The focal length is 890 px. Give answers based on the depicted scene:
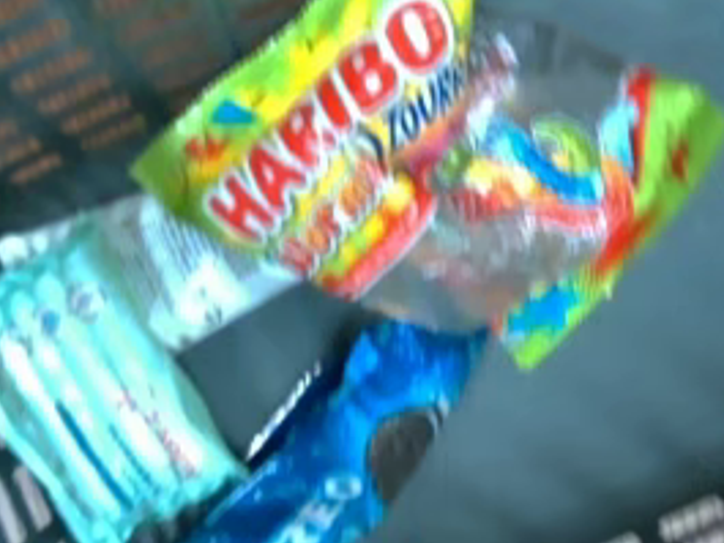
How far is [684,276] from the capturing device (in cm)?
38.0

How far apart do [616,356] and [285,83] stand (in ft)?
0.60

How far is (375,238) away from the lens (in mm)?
299

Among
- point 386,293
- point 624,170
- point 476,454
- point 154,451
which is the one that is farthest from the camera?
point 476,454

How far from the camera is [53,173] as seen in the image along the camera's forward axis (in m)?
0.36

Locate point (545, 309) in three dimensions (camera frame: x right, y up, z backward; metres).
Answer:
(0.066, -0.014, -0.321)

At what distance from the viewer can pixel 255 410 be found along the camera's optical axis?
374 millimetres

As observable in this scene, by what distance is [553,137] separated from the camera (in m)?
0.30

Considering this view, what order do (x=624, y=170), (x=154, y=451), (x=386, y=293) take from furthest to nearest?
(x=154, y=451), (x=386, y=293), (x=624, y=170)

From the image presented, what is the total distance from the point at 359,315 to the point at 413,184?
9.3cm

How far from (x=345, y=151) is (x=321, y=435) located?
4.60 inches

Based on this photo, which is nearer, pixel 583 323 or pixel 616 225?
pixel 616 225

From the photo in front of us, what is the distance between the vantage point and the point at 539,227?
0.992ft

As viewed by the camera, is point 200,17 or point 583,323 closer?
point 200,17

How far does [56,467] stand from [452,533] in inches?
6.52

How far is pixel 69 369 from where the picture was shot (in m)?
0.33

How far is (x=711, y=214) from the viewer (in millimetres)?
382

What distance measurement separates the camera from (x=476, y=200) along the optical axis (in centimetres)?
30.7

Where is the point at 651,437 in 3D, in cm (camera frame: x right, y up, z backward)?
(12.4, -7.2, -37.7)

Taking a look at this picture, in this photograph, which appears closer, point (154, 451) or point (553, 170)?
point (553, 170)

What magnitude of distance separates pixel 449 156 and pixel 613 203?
5.6 cm

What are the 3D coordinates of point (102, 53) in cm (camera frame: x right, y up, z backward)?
(-8.3, 6.9, -28.6)

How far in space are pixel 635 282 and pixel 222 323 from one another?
17.5 cm
